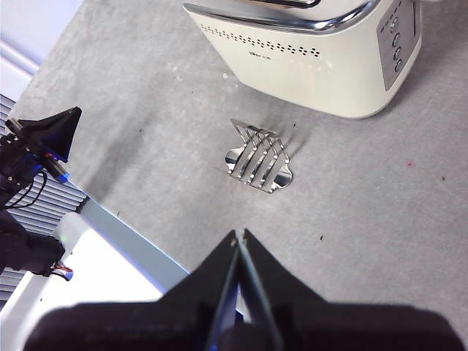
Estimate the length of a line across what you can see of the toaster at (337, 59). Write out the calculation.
Real span ≈ 24.1 cm
Edges: (222, 59), (415, 59)
Span in the image = 415 - 222 = 193 px
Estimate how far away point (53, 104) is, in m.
0.775
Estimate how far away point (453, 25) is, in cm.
41.8
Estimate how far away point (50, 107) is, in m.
0.776
